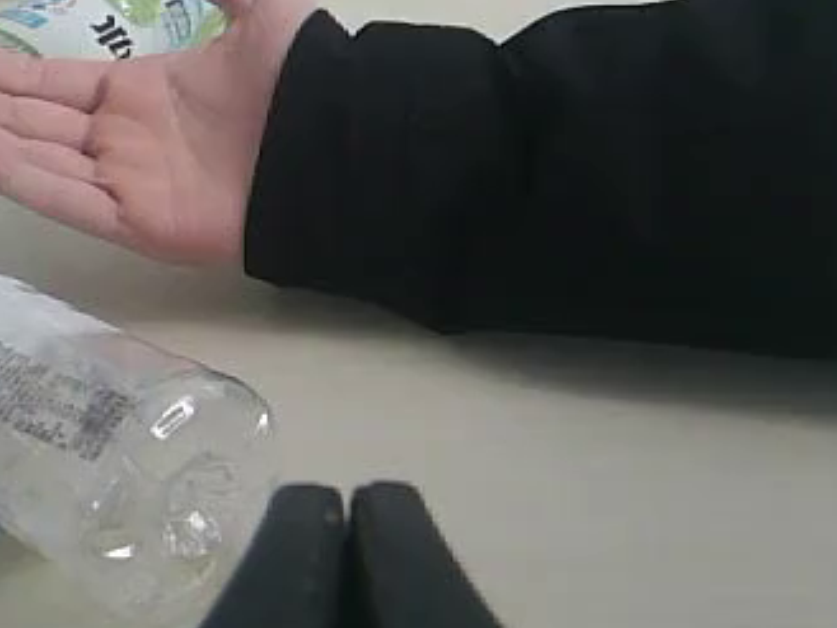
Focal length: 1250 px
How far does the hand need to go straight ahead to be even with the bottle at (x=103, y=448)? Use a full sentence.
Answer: Measured along the approach axis, the fingertips are short of the bottle at (x=103, y=448) by 15.7 cm.
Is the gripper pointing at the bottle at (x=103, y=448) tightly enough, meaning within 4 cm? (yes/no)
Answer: No.
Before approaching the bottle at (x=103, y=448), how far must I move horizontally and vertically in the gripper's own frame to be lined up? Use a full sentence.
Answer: In the gripper frame, pointing the fingers straight at the bottle at (x=103, y=448) calls for a shift of 5.3 cm left and 7.9 cm down.
